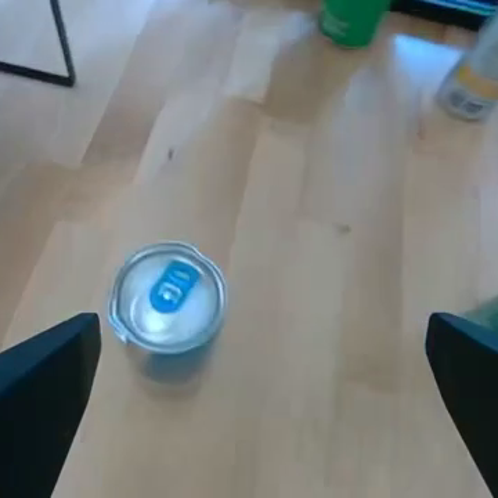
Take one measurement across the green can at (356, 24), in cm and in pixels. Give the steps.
Actual span ~ 6.0 cm
Edges: (318, 24), (378, 24)
Span in the image = 378 - 318 = 60 px
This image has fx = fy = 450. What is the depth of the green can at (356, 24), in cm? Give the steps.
Distance = focal length * actual span / span in the image = 450 * 6.0 / 60 = 45.0 cm
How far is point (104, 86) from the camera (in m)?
0.423
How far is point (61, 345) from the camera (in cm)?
8.6
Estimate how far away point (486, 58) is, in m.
0.397
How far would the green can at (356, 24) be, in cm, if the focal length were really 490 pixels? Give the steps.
Distance = focal length * actual span / span in the image = 490 * 6.0 / 60 = 49.0 cm
